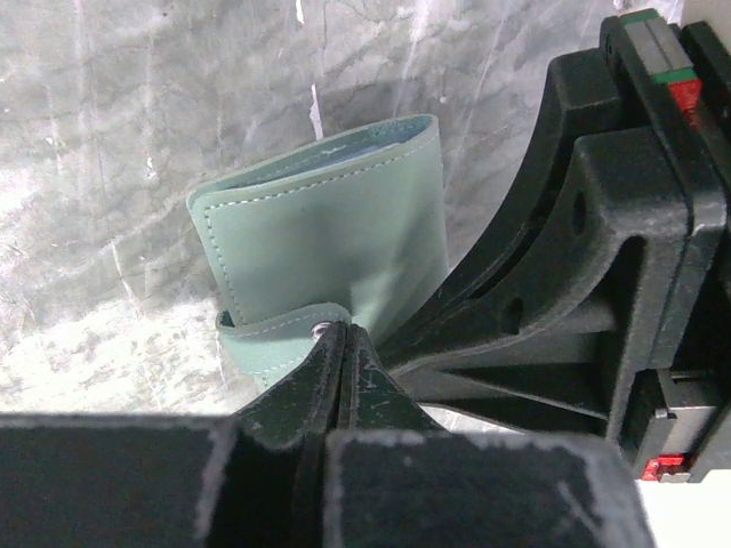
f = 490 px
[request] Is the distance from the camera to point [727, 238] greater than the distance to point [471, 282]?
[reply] nope
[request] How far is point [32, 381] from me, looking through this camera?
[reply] approximately 14.9 centimetres
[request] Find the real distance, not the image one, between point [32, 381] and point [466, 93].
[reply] approximately 16.4 centimetres
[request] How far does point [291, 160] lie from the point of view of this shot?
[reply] approximately 14.6 centimetres
